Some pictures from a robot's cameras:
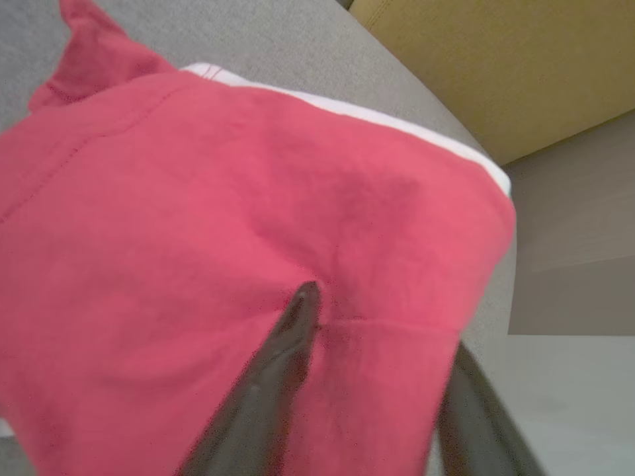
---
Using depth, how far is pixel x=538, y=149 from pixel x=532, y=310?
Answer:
8.4 in
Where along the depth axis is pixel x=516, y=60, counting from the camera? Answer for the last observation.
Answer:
12.8 in
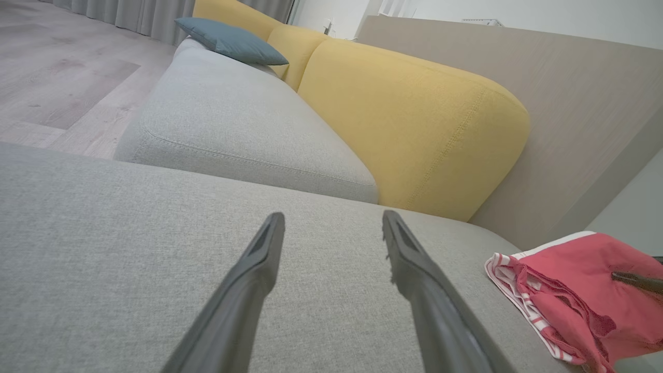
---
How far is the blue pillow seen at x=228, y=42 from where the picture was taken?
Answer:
50.6 in
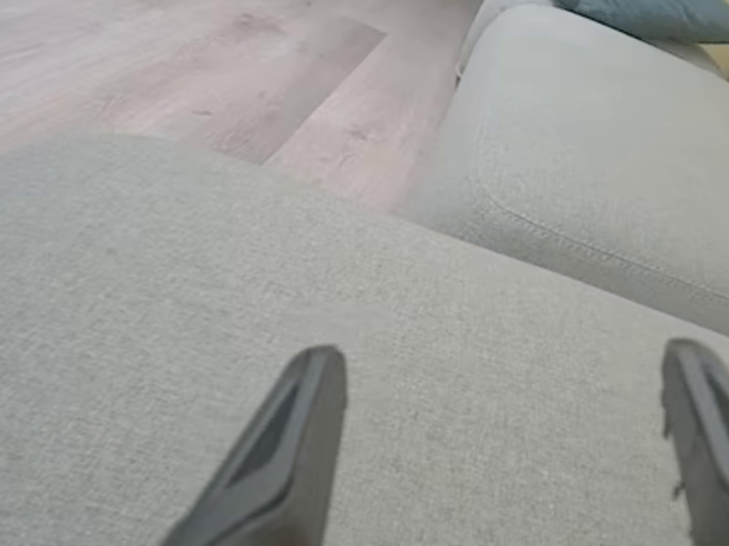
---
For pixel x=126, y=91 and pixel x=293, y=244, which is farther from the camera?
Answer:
Pixel x=126, y=91
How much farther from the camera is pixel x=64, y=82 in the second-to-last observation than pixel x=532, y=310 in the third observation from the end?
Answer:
27.6 in
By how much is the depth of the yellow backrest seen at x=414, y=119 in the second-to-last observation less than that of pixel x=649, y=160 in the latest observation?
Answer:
5.0 in
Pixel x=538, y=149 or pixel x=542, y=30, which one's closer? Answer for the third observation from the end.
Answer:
Pixel x=542, y=30
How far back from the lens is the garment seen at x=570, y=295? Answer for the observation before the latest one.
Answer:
12.0 in
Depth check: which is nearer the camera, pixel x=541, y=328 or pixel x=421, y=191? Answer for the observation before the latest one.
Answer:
Pixel x=541, y=328
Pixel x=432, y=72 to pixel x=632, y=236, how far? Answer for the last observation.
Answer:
65.2 in
